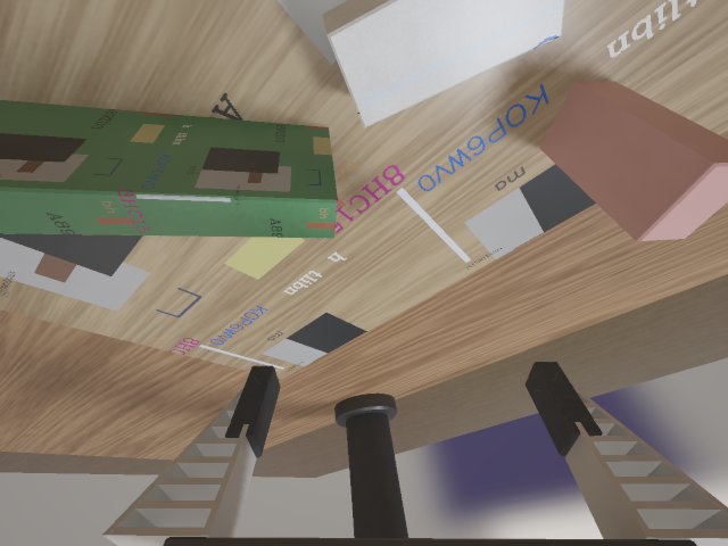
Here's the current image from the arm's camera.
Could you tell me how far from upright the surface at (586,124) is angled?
about 0°
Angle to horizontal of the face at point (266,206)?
about 1°
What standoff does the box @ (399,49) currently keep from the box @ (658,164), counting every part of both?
about 4.3 cm
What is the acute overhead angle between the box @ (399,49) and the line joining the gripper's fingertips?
about 19°
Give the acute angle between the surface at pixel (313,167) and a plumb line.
about 0°
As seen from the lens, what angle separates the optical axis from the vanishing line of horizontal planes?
about 40°
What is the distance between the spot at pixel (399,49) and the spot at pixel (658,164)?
about 9.7 cm
